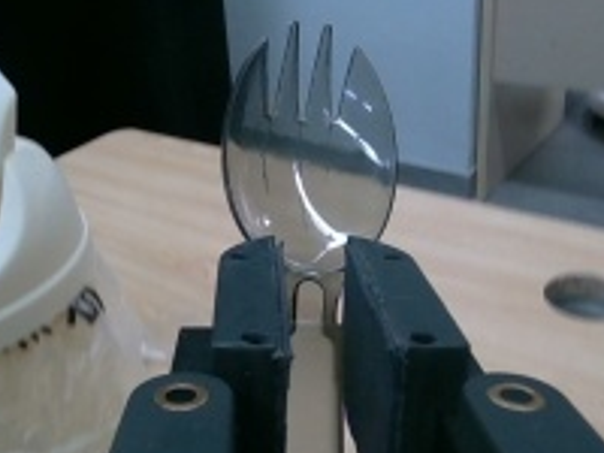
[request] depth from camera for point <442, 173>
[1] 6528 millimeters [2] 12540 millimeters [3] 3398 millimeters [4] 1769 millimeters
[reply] 4
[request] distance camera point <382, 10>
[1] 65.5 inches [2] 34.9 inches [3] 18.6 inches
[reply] 1
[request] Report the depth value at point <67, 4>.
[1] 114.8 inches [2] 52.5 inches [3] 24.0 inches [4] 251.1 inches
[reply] 2
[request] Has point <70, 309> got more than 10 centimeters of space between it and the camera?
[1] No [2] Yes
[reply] 2
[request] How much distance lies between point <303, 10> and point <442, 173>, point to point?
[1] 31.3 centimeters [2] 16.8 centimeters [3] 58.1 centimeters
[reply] 3
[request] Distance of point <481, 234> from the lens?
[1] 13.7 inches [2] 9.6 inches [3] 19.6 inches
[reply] 3
